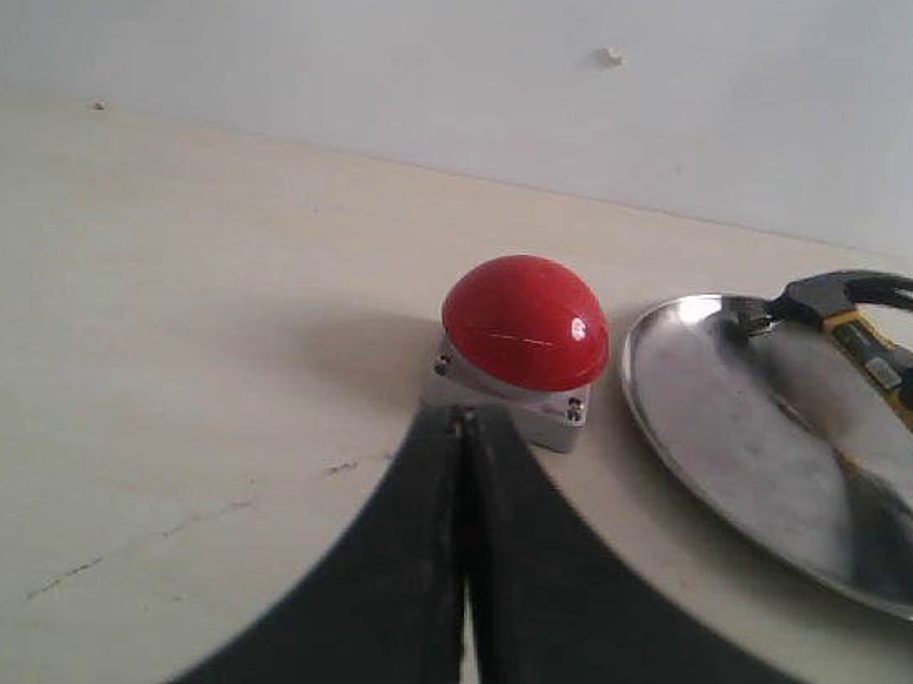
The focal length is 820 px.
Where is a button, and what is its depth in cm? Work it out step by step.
Location: (526, 322)
Edge pixels: (441, 317), (601, 372)
Span in the image = √((601 - 441)² + (372 - 317)²) = 169 px
Actual span ≈ 7.8 cm
Distance = focal length × actual span / span in the image = 820 × 7.8 / 169 = 37.8 cm
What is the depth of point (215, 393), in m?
0.40
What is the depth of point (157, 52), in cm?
62.7
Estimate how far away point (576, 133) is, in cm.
66.3
